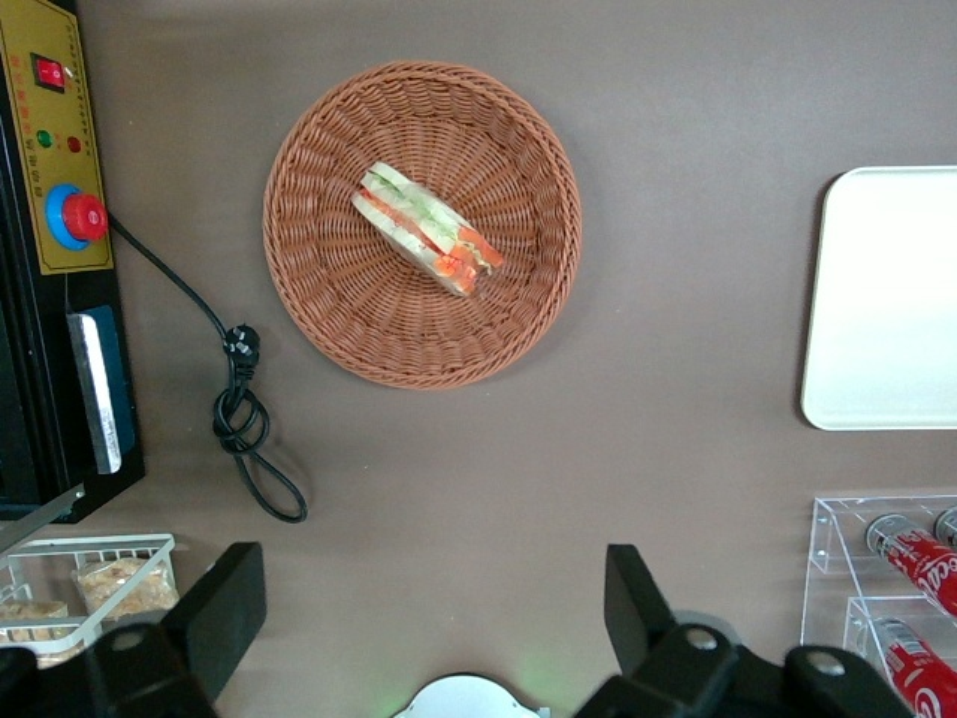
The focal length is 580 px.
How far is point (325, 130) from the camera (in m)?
0.528
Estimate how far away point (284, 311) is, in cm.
60.6
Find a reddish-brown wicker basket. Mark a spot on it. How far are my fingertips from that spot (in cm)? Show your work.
Where the fingertips would meet: at (439, 552), depth ≈ 16.3 cm
Reddish-brown wicker basket: at (443, 123), depth ≈ 54.8 cm
Forward = object depth − fingertip depth = 54.8 − 16.3 = 38.5 cm
Right of the fingertips ≈ -2.5 cm
Down from the fingertips ≈ -28.3 cm
Distance = √(forward² + right² + down²) = √(38.5² + (-2.5)² + (-28.3)²) = 47.8 cm
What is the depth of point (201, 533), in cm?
66.8
